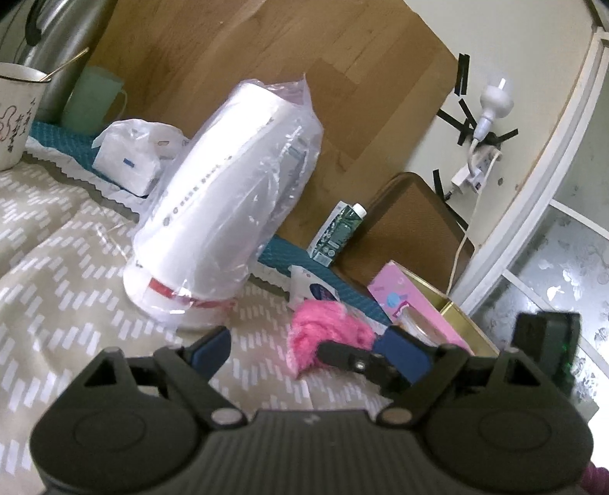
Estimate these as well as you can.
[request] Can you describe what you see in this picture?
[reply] I see my black gripper in front of a cloth-covered surface holding a plastic-wrapped white roll, a fluffy pink item, mugs, a white packet and some boxes, with a wooden panel and a white wall behind.
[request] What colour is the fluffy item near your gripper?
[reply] The fluffy item is pink.
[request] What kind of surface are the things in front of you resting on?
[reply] They are resting on a surface covered with a beige and white patterned cloth.
[request] how far the tissue pack @ (312,291) from the spot at pixel (264,310)
Roughly is fine. Say it as you would aloud.
[reply] Three inches.
